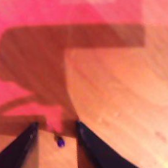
Checking: how far is the blue-headed loose pin located at (59, 141) from my camera right now?
(1) 6 cm (2) 13 cm
(2)
Tell me how far it is between the blue-headed loose pin located at (59, 141) and the spot at pixel (115, 138). A rough figure will do.
3 cm
How far is the spot at pixel (45, 95) located from the spot at pixel (166, 35)?
(1) 6 cm (2) 2 cm (3) 3 cm
(1)
Estimate the camera's range to the spot at pixel (36, 142).
(1) 12 cm (2) 6 cm
(1)
How much distance separates the camera from the spot at pixel (45, 95)?
(1) 6 cm (2) 18 cm (3) 9 cm (4) 13 cm
(4)
So how far away from us is the spot at pixel (115, 138) in this picture?
(1) 30 cm (2) 7 cm (3) 14 cm
(3)
I want to know how far the spot at pixel (105, 109) is from the camera.
(1) 13 cm (2) 4 cm (3) 8 cm
(1)
From the camera, how far is the spot at pixel (134, 10)?
(1) 7 cm (2) 22 cm (3) 12 cm
(3)
